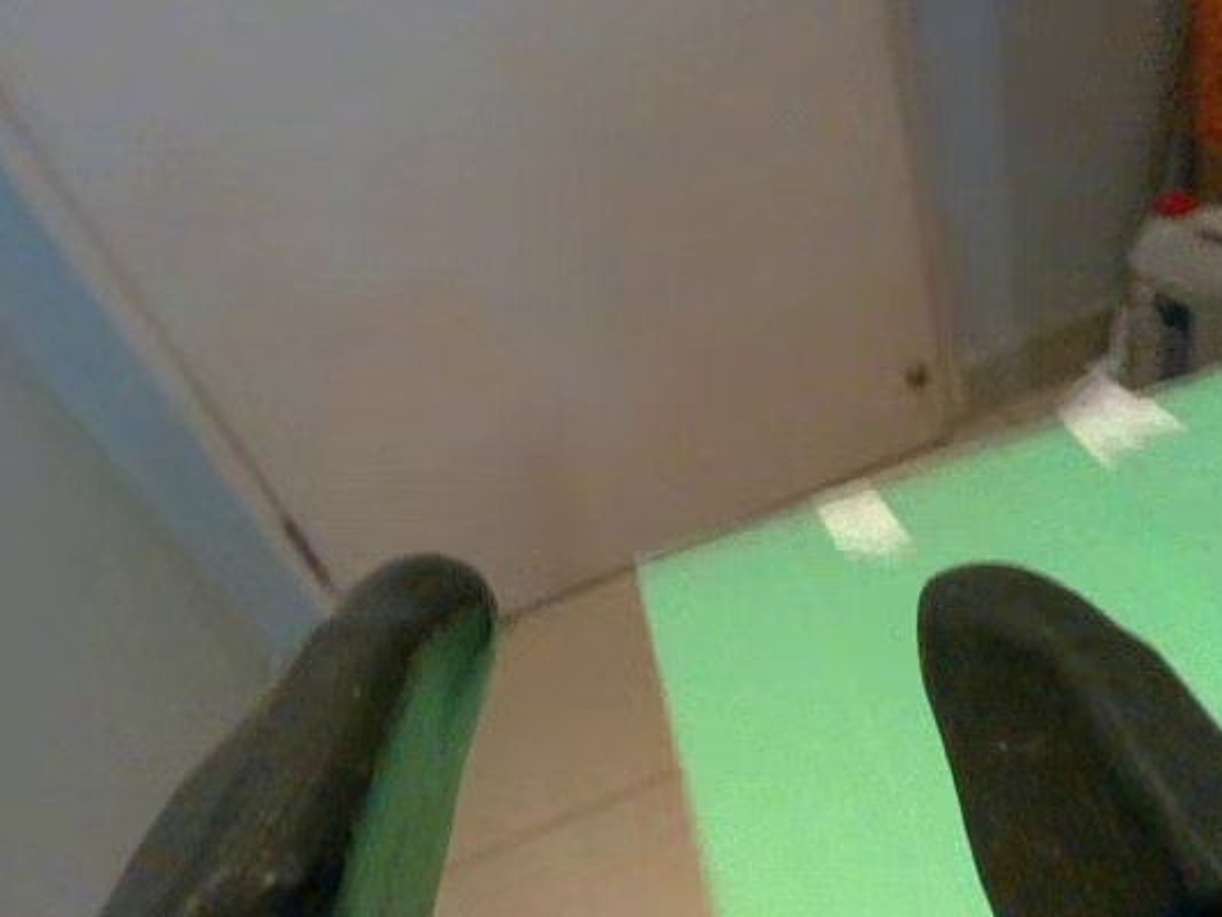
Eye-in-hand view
the white tag located at (860, 523) real width ... 1.3 inches
camera range to the red cap located at (1177, 202) ... 40.2 inches
est. distance the white tag located at (860, 523) to the red cap located at (1177, 202) ... 31.6 inches
